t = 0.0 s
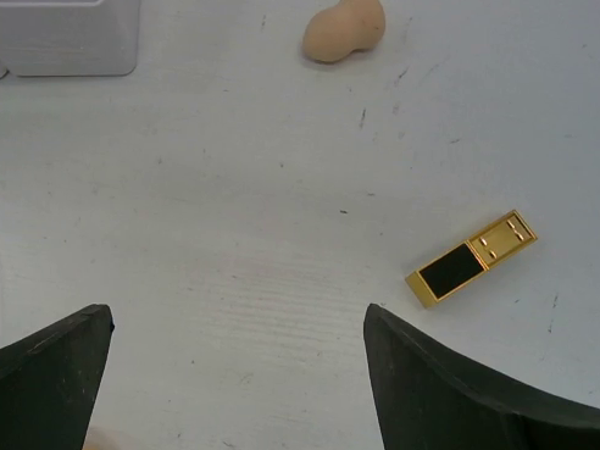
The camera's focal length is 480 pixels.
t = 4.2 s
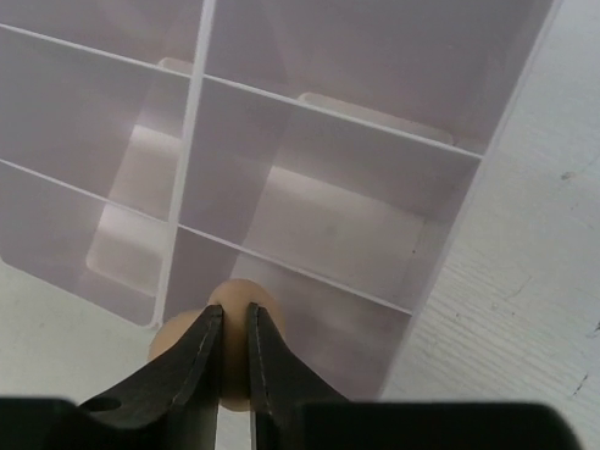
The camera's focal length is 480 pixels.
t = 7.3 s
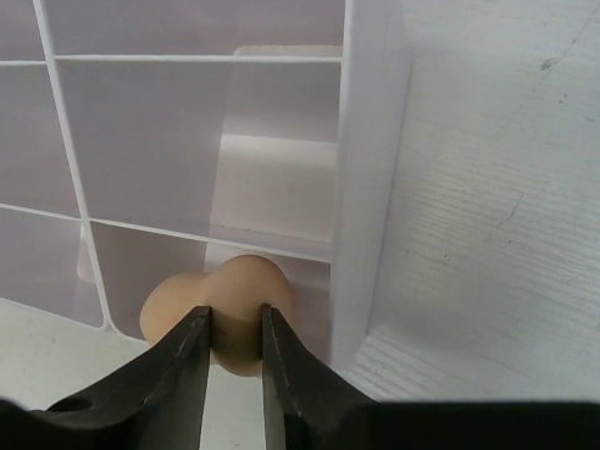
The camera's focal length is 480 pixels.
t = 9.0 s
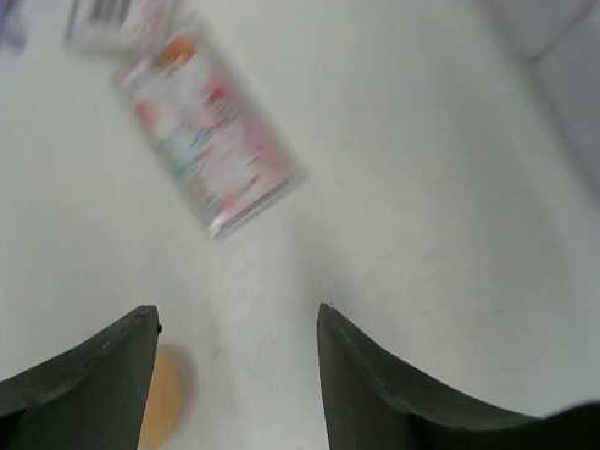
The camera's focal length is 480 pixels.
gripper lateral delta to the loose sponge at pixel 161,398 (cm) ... left 4.4
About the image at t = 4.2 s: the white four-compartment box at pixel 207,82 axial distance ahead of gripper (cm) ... 6.8
